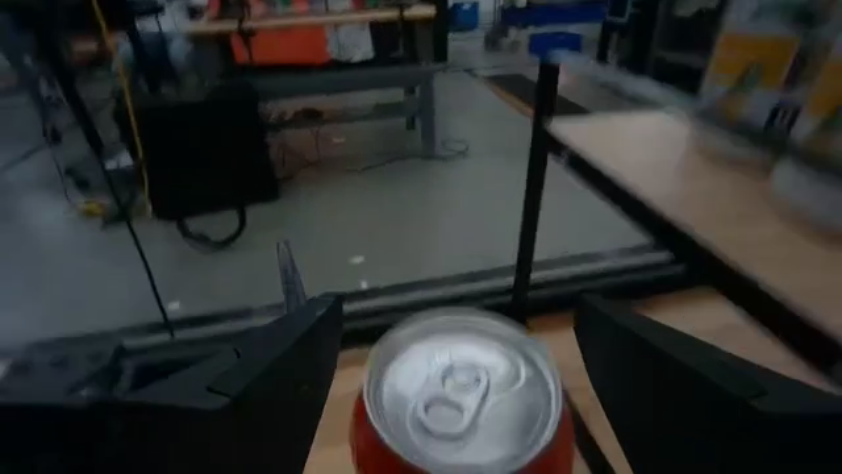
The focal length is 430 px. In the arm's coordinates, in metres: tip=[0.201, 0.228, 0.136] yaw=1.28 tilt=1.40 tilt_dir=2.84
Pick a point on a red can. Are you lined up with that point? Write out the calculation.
Red can: pixel (461, 412)
Where the gripper would land if lowered vertically: (458, 369)
Error right in the picture ≈ 0.000 m
Error up in the picture ≈ -0.013 m
Picture right, in the arm's axes = (cos(yaw), sin(yaw)) = (cos(1.28), sin(1.28)) = (0.287, 0.958)
Picture up, in the arm's axes = (-sin(yaw), cos(yaw)) = (-0.958, 0.287)
Move = error right × picture right + error up × picture up = 0.000 × (0.287, 0.958) + (-0.013) × (-0.958, 0.287) = (0.012, -0.004) m
Goal = tip + move = (0.201, 0.228) + (0.012, -0.004) = (0.213, 0.224) m
Length of the move = √(0.012² + (-0.004)²) = 0.013 m
Lined up (within 0.02 m)? 0.013 < 0.02, so yes
